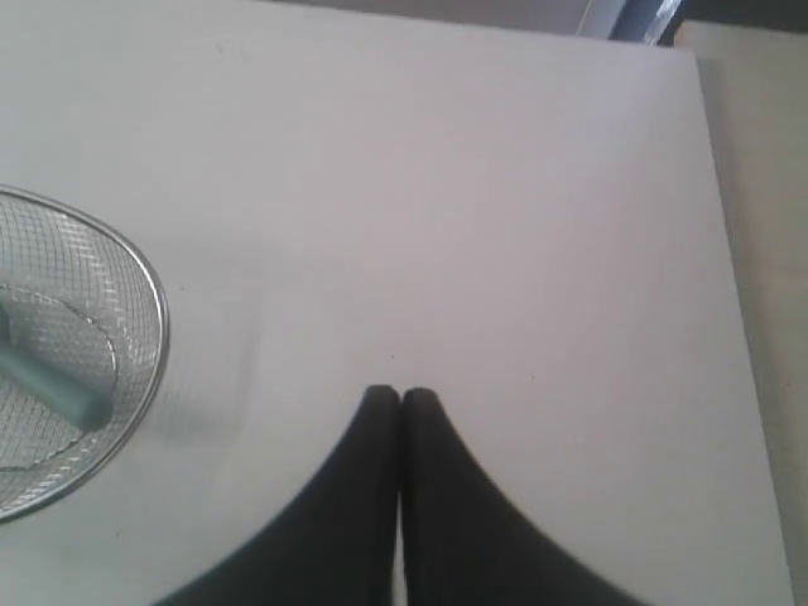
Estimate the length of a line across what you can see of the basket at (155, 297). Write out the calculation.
Actual size ~ 17.8 cm
Opposite edges: (84, 213), (84, 481)
Apparent size = 481 - 213 = 268 px
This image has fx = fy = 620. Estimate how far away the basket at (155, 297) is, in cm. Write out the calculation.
Depth = focal length * actual size / apparent size = 620 * 17.8 / 268 = 41.2 cm
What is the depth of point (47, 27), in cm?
59.4
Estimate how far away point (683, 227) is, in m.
0.526
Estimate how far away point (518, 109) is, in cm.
57.9
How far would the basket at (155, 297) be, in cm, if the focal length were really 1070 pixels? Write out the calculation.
Depth = focal length * actual size / apparent size = 1070 * 17.8 / 268 = 71.1 cm
